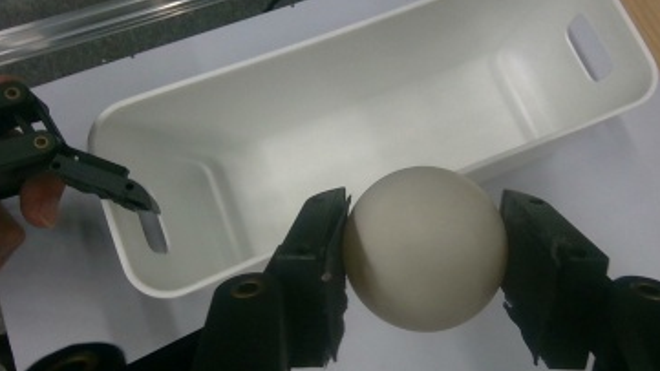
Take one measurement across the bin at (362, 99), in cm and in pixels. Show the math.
Real span ≈ 27.3 cm
Edge pixels: (107, 213), (636, 32)
Span in the image = √((636 − 107)² + (213 − 32)²) = 559 px
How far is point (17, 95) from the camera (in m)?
0.158
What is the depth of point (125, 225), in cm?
17.9
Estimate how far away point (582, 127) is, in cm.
19.5
